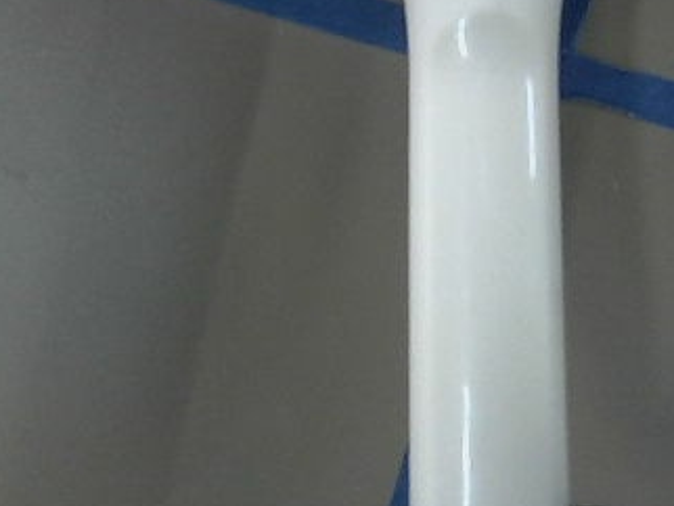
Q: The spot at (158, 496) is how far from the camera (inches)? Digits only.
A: 8.9
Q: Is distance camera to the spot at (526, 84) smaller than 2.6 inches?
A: No
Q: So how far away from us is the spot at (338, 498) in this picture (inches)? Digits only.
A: 8.8
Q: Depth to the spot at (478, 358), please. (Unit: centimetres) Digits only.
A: 14.2
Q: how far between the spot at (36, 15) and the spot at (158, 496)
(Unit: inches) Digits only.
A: 4.3
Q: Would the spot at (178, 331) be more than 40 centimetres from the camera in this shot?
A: No
